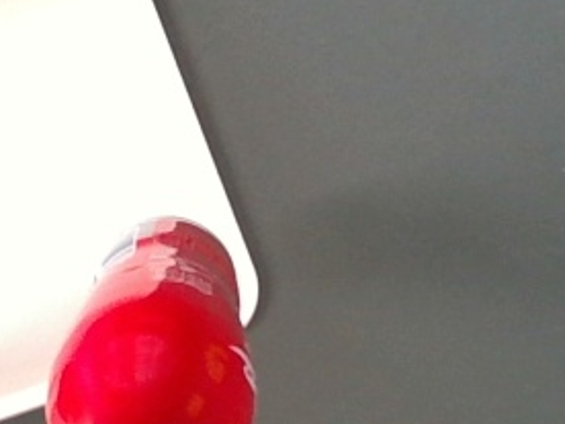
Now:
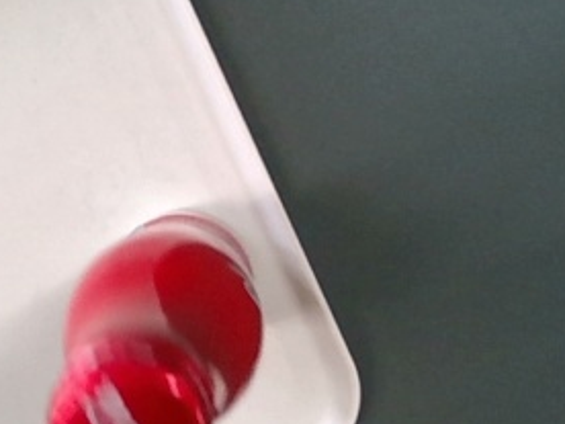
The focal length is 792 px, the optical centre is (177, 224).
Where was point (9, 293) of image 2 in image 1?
[20, 205]
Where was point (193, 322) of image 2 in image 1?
moved
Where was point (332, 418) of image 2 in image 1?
hidden
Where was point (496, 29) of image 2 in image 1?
[370, 44]
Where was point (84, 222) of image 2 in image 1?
[76, 159]
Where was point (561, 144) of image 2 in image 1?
[412, 128]
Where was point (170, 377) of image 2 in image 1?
moved
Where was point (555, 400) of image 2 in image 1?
[399, 310]
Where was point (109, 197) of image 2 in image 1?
[94, 143]
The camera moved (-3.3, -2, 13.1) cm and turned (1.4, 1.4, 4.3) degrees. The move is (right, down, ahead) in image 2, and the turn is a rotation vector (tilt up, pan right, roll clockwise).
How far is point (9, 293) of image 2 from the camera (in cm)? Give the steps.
Same point in image 1: (20, 205)
Lens distortion: small
With the camera's turn undone = (20, 205) rotated by (-1.4, -1.4, -4.3) degrees = (0, 237)
Disparity in y = 237 - 293 = -56 px
Pixels from centre = 237 - 224 = 13 px
Depth = (focal length × move down - pixels from centre × move ahead) / disparity = (792 × (-2) - 13 × 13.1) / (-56) = (-1584 - 170.3) / (-56) = -1754.3 / (-56) = 31.3 cm
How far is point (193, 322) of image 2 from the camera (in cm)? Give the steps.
Same point in image 1: it moved, so can't triangulate
Estimated depth ≈ 18.2 cm
